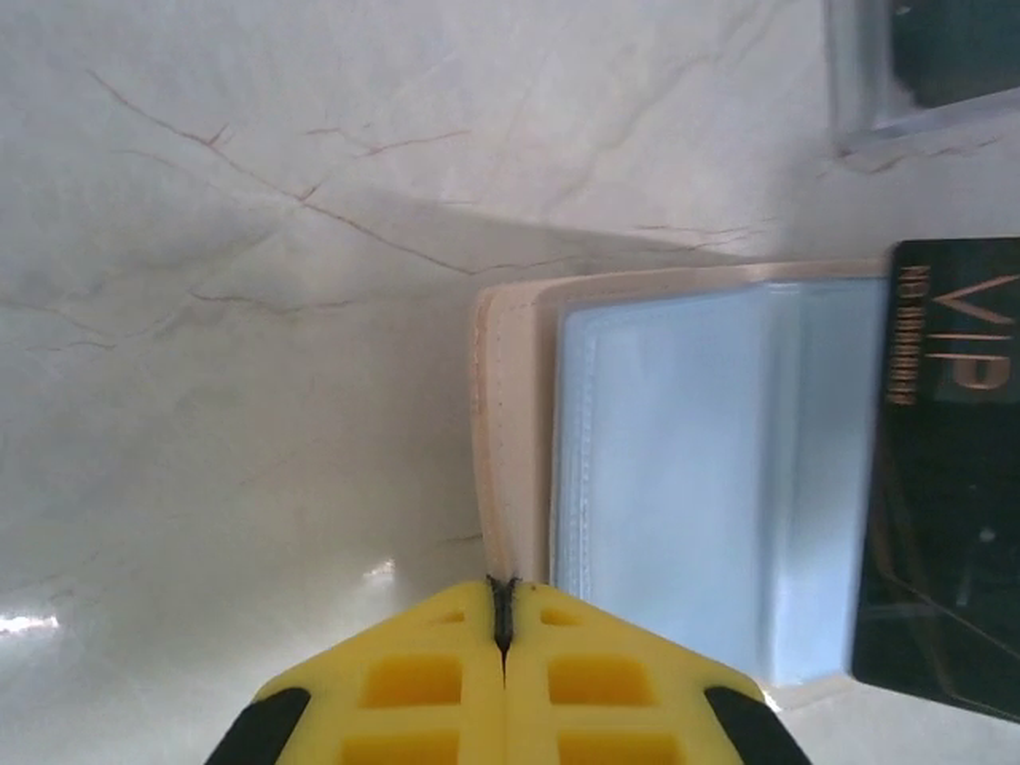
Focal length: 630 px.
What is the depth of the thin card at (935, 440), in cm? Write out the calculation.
Real size ≈ 8.4 cm
Endpoints: (935, 239), (935, 700)
Size in the image = 700 − 239 = 461 px
Distance = focal length × real size ÷ size in the image = 630 × 8.4 ÷ 461 = 11.5 cm
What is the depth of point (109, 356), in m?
0.089
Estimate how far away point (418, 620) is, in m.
0.076
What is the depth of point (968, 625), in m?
0.110
